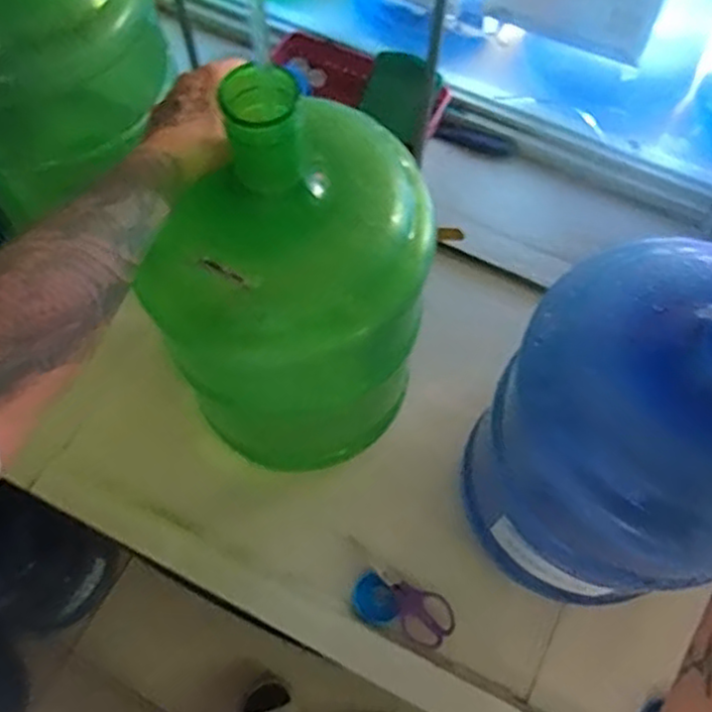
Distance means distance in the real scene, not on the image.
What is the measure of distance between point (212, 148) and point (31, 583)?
33.80 inches

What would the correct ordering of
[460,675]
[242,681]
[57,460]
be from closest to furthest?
[460,675] < [57,460] < [242,681]

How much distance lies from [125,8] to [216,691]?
1.120 meters

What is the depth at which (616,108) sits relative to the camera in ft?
3.203

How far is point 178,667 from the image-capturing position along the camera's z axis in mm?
1316

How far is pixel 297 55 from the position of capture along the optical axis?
1051 mm

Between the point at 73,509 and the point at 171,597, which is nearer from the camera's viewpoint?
the point at 73,509

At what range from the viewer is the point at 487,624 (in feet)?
2.612

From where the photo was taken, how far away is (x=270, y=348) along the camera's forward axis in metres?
0.540

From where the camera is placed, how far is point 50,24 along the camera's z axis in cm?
64.6

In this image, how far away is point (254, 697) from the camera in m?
1.294

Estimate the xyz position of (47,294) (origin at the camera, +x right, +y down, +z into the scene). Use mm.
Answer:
(-157, -31, 367)

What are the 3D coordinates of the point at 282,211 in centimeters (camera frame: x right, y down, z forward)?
(-5.3, -10.5, 52.4)

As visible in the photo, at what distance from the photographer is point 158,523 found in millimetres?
826

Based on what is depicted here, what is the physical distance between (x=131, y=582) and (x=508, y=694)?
2.779 feet

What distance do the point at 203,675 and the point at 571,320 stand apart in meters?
1.075

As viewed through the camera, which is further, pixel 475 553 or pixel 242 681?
pixel 242 681

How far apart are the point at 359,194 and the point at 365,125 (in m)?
0.096

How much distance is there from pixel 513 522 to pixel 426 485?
6.34 inches

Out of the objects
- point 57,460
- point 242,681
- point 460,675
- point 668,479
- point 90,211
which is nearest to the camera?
point 90,211

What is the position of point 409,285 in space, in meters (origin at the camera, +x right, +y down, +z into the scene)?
(0.042, -0.054, 0.557)

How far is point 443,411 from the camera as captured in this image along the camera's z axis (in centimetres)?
83.8

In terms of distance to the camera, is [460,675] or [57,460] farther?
[57,460]
